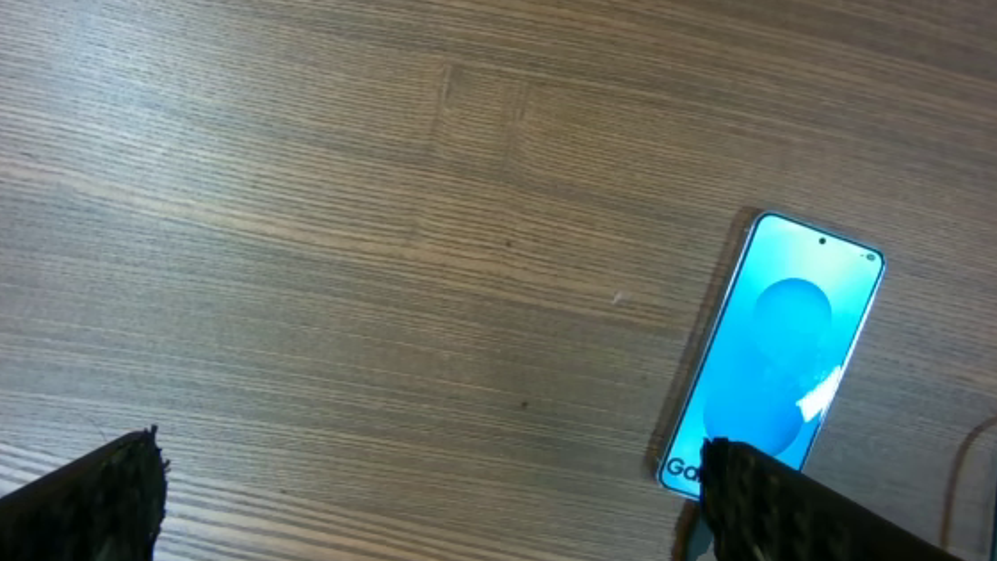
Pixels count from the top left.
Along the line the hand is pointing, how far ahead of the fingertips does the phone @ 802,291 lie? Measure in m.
Approx. 0.18 m
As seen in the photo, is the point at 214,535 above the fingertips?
No
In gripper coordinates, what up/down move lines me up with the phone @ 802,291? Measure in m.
0.06 m down
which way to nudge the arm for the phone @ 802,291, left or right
Right
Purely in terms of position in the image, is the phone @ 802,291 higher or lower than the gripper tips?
Higher
